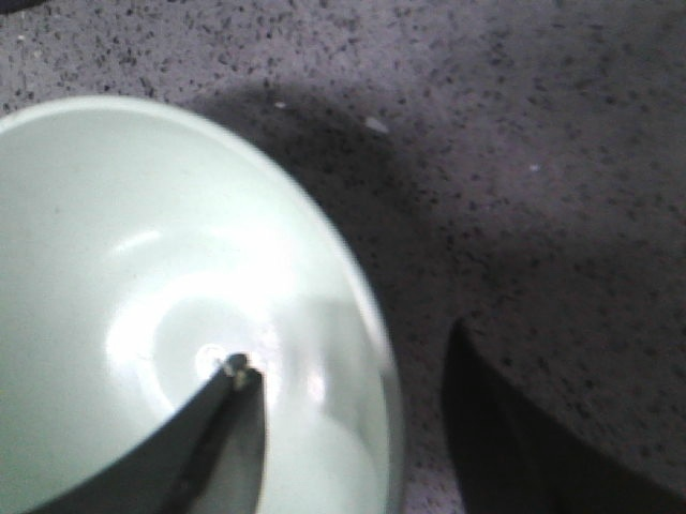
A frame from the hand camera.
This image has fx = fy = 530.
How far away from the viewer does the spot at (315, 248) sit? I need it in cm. 13.4
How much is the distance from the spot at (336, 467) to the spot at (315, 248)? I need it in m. 0.067
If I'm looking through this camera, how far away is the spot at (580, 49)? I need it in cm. 14.0
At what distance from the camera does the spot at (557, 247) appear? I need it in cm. 14.1
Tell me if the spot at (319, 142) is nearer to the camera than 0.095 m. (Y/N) N
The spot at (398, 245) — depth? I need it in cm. 15.2
